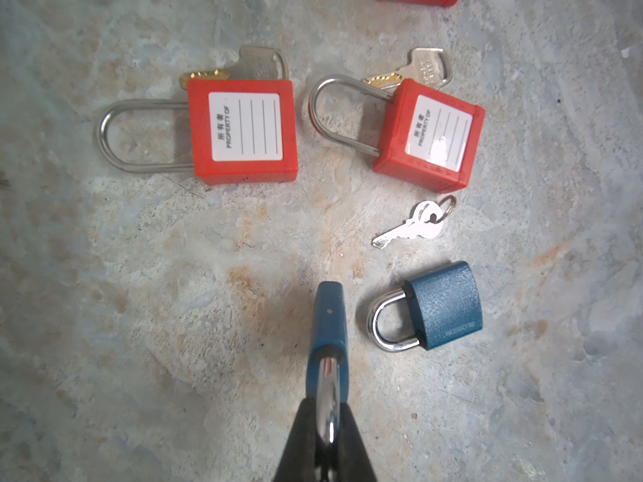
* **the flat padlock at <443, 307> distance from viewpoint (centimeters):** 14.3
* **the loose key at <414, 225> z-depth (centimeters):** 15.4
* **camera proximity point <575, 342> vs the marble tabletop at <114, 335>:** marble tabletop at <114, 335>
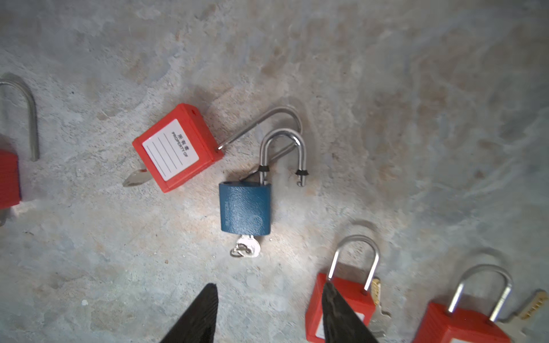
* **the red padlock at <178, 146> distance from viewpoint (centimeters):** 12.5
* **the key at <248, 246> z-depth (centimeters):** 15.1
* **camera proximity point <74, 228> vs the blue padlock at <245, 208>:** blue padlock at <245, 208>
